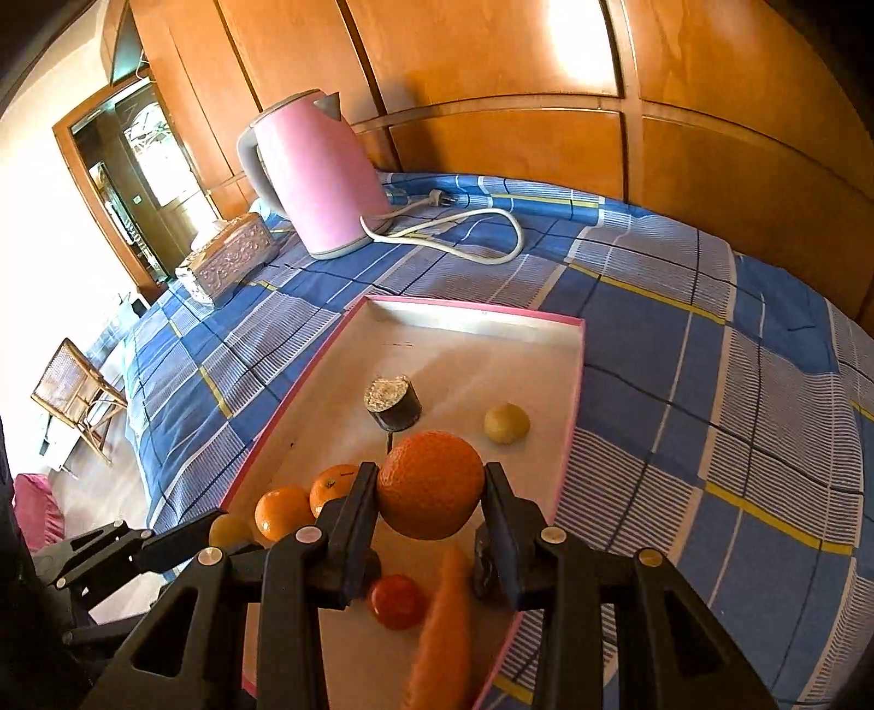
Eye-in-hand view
<question>The tray near (468, 358) is how far from the carrot near (441, 669)? (in mm) Number only.</question>
<answer>205</answer>
<question>How much is the width of the orange near (429, 484)? (in mm) Number only.</question>
<answer>33</answer>
